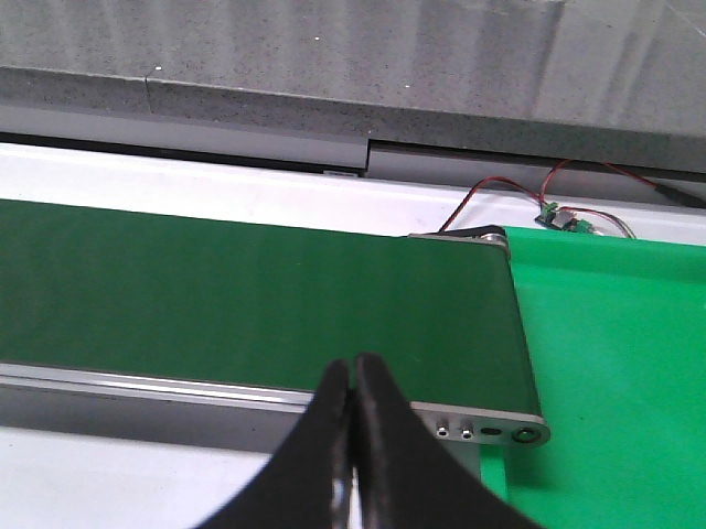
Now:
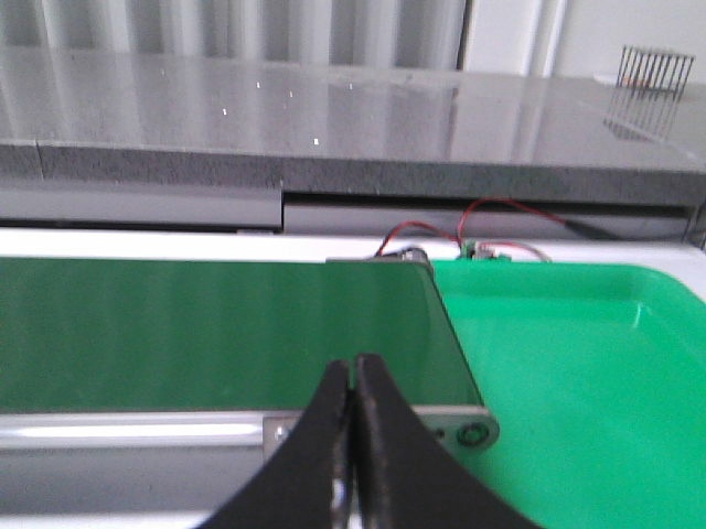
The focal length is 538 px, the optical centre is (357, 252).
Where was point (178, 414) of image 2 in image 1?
[281, 388]
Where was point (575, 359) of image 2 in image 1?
[637, 346]
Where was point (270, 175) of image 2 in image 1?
[360, 123]
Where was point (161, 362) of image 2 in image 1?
[266, 334]
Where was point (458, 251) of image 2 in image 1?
[538, 211]
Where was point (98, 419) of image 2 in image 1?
[219, 385]
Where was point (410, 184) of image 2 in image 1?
[499, 141]
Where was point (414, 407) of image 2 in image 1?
[479, 405]
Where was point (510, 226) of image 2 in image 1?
[597, 186]
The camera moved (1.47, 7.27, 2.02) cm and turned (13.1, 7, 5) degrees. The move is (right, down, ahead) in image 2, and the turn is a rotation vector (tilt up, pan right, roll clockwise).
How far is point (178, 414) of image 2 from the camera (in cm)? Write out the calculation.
Match in image 1: (281, 388)
Lens distortion: small
With the camera's turn undone = (281, 388) rotated by (-13.1, -7, -5) degrees = (221, 545)
Parallax in y = 545 - 414 = 131 px
Pixels from centre = 545 - 252 = 293 px
Depth = (focal length * move down - pixels from centre * move ahead) / parallax = (538 * 7.27 - 293 * 2.02) / 131 = (3911.26 - 591.86) / 131 = 3319.4 / 131 = 25.3 cm
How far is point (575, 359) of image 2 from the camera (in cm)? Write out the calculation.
Match in image 1: (637, 346)
Lens distortion: small
With the camera's turn undone = (637, 346) rotated by (-13.1, -7, -5) degrees = (585, 448)
Parallax in y = 448 - 359 = 89 px
Pixels from centre = 448 - 252 = 196 px
Depth = (focal length * move down - pixels from centre * move ahead) / parallax = (538 * 7.27 - 196 * 2.02) / 89 = (3911.26 - 395.92) / 89 = 3515.34 / 89 = 39.5 cm
